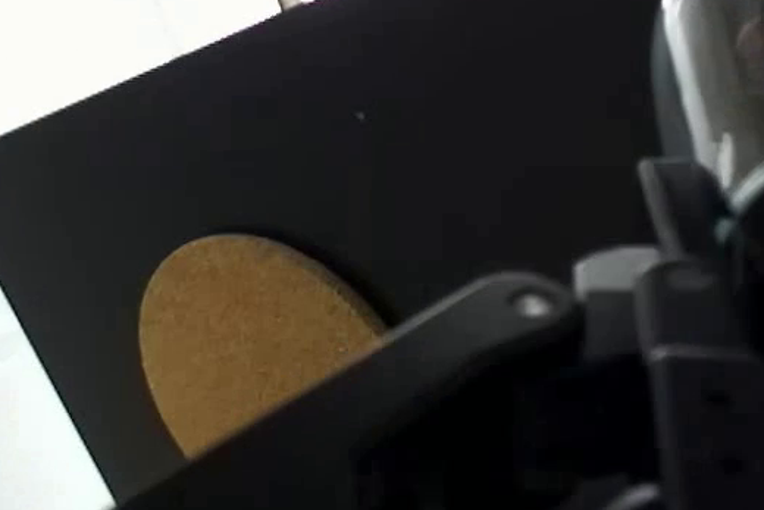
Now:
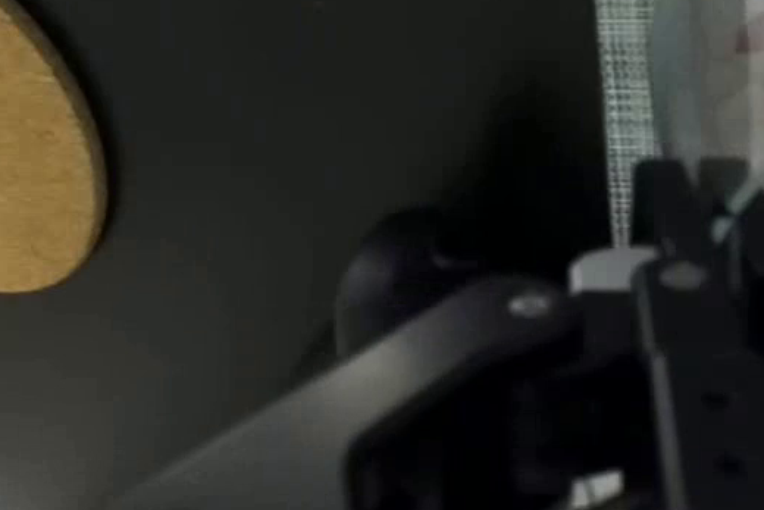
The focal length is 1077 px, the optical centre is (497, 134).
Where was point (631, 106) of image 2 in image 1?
out of view
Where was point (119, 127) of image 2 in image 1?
hidden
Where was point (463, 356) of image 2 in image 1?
on the gripper
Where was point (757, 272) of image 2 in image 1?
on the gripper
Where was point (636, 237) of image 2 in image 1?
on the gripper
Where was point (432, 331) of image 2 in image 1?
on the gripper
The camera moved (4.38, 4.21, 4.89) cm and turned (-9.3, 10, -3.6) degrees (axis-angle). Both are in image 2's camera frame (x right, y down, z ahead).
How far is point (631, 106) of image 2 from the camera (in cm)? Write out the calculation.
Same point in image 1: out of view, so can't triangulate
Depth by eye ≈ 36.6 cm
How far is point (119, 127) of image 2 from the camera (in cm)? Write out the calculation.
Same point in image 1: hidden, so can't triangulate
Depth by eye ≈ 45.8 cm
